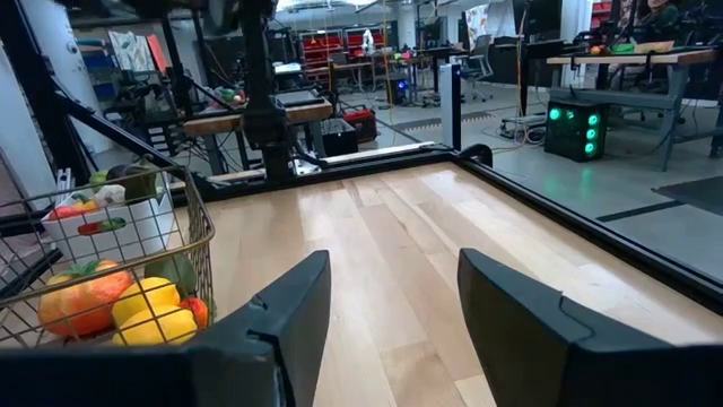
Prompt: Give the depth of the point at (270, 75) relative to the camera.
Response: That's 67.9 cm.

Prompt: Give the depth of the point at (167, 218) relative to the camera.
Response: That's 59.8 cm.

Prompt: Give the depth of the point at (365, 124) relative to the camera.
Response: That's 394.1 cm.

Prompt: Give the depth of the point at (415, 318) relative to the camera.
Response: That's 34.3 cm.

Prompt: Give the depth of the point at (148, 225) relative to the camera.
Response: That's 52.5 cm.

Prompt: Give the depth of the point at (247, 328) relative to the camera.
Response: That's 6.3 cm.

